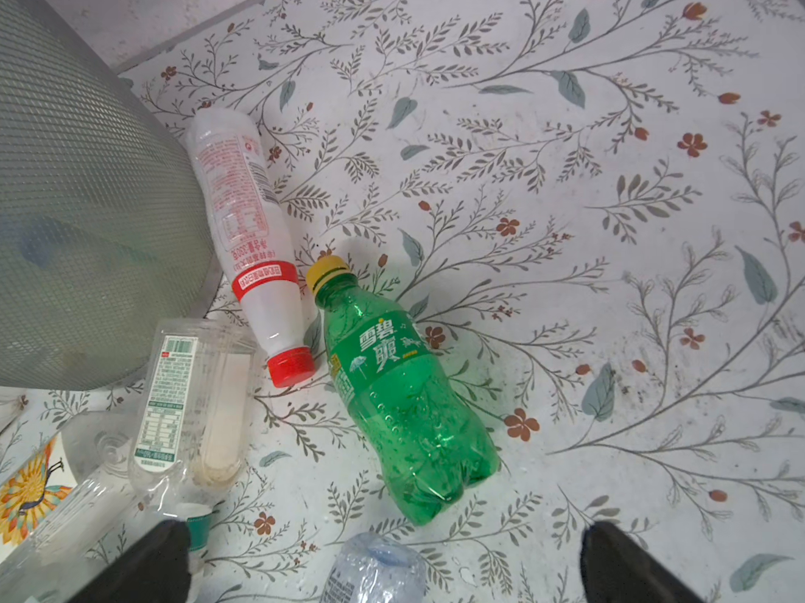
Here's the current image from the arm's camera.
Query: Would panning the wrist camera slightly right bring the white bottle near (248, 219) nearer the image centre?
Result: no
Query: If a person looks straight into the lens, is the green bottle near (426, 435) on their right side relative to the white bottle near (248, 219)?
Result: no
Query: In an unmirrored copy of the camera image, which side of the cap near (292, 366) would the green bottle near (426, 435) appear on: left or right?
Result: right
